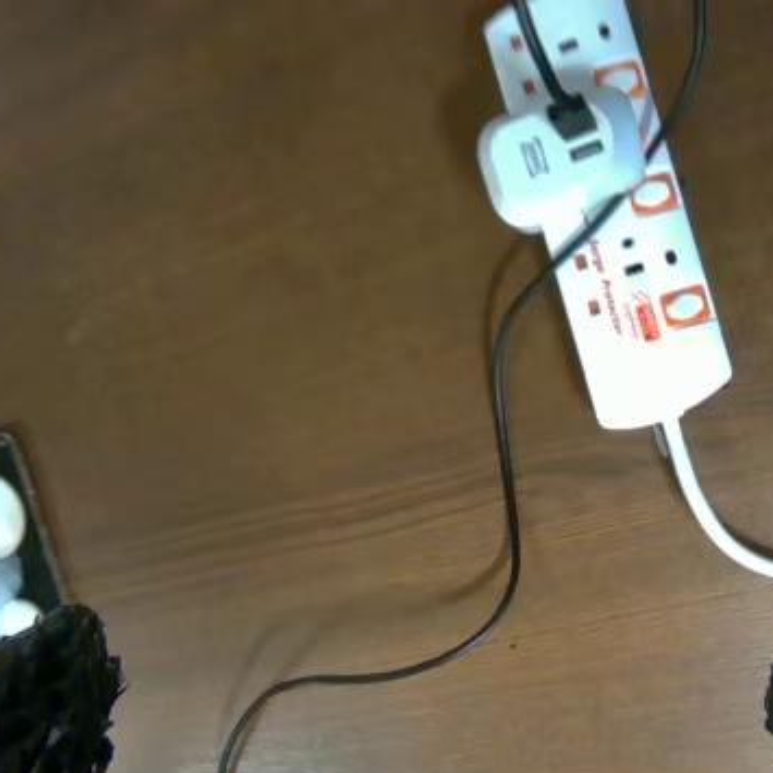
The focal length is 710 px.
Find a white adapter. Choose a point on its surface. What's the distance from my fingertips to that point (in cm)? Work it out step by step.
Where the fingertips would meet: pixel (449, 648), depth ~ 9.5 cm
White adapter: pixel (551, 175), depth ~ 30.3 cm
Ahead = object depth - fingertip depth = 30.3 - 9.5 = 20.8 cm
Right of the fingertips ~ 4.3 cm
Down from the fingertips ~ -12.6 cm
Straight-line distance = sqrt(ahead**2 + right**2 + down**2) = sqrt(20.8**2 + 4.3**2 + (-12.6)**2) = 24.7 cm
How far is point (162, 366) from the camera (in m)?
0.423
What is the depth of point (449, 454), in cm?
38.2
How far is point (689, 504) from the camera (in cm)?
34.7
